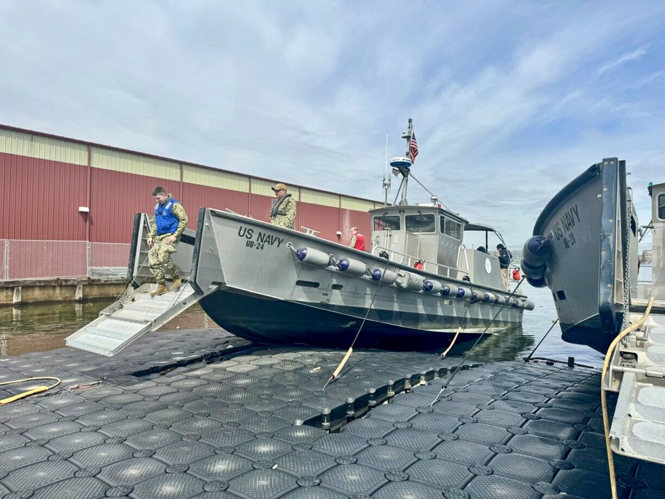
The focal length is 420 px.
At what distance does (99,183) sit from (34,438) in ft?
56.4

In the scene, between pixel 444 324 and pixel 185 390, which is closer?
pixel 185 390

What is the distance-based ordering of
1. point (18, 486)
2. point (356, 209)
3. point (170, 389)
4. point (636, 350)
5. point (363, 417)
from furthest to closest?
point (356, 209), point (170, 389), point (363, 417), point (636, 350), point (18, 486)

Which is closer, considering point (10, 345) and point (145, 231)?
point (145, 231)

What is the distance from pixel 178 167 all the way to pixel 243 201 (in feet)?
12.3

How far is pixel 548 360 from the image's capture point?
6457 mm

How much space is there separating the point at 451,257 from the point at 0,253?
1465cm

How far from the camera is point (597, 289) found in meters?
3.82

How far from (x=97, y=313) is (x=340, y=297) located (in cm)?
1018

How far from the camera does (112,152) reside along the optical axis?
18.1m

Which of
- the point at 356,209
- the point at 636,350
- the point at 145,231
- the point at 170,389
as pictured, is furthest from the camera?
the point at 356,209

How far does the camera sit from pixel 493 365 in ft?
19.2

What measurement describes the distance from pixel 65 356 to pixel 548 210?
6.37m

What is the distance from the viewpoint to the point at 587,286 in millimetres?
4086

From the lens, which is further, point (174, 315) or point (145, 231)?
point (145, 231)

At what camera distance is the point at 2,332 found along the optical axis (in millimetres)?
9625

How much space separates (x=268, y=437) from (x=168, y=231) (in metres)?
3.41

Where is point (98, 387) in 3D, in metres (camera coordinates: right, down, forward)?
(-2.33, 1.37, 4.15)

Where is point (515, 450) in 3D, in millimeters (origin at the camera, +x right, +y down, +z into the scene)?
(1242, 1369, 2840)

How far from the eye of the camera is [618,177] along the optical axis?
349 cm

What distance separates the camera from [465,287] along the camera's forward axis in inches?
351

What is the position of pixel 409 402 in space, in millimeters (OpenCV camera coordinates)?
(715, 1427, 3885)

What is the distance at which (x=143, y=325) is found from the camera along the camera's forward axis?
4.70 meters
